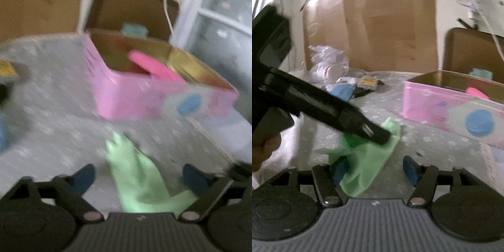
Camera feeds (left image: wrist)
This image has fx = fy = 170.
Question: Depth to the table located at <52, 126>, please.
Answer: about 7.5in

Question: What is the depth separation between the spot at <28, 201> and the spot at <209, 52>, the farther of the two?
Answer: about 17.4in

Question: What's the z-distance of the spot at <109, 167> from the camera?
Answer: about 6.6in

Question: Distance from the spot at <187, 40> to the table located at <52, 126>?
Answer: about 23.6in

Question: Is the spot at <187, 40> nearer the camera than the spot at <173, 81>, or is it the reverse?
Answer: the spot at <173, 81>

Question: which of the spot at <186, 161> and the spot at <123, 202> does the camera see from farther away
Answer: the spot at <186, 161>

